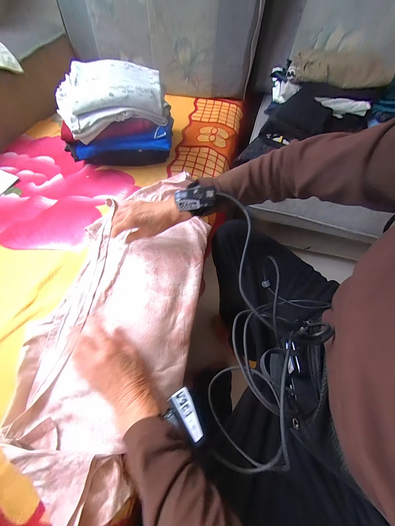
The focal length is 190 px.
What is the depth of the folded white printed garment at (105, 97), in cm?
49.4
